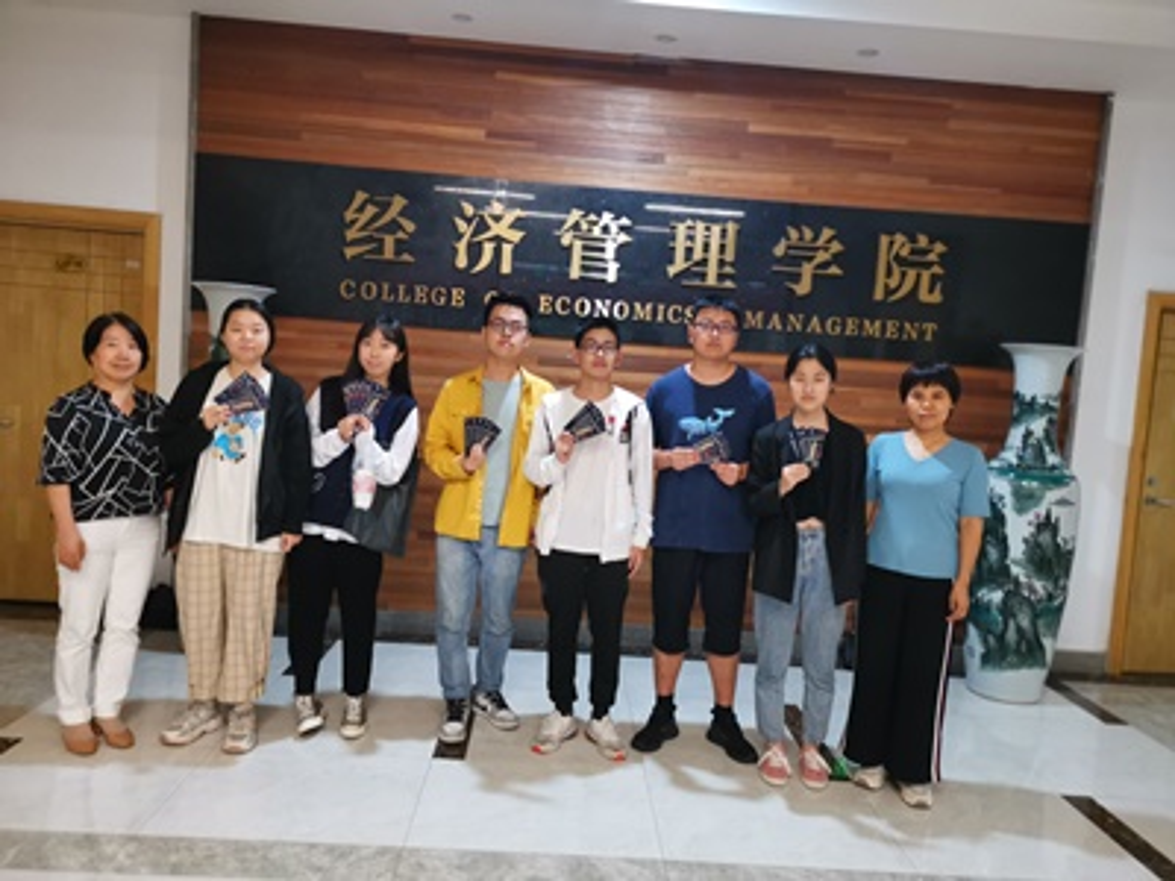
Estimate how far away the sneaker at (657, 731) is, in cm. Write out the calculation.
Edges: (672, 712), (641, 753)
Real span parallel to the image plane ≈ 20.4 cm
Span in the image = √((672 − 641)² + (753 − 712)²) = 51 px
Focal length ≈ 920 px
Distance = focal length × real span ÷ span in the image = 920 × 20.4 ÷ 51 = 368.0 cm
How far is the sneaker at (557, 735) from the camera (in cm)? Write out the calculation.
Edges: (557, 711), (539, 754)
Real span parallel to the image plane ≈ 18.2 cm
Span in the image = √((557 − 539)² + (754 − 711)²) = 47 px
Distance = focal length × real span ÷ span in the image = 920 × 18.2 ÷ 47 = 356.3 cm
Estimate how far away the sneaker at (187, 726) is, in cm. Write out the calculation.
Edges: (160, 739), (218, 707)
Real span parallel to the image plane ≈ 25.0 cm
Span in the image = √((218 − 160)² + (739 − 707)²) = 66 px
Distance = focal length × real span ÷ span in the image = 920 × 25.0 ÷ 66 = 348.5 cm
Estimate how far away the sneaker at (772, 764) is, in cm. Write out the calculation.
Edges: (776, 743), (776, 786)
Real span parallel to the image plane ≈ 16.2 cm
Span in the image = 786 − 743 = 43 px
Distance = focal length × real span ÷ span in the image = 920 × 16.2 ÷ 43 = 346.6 cm
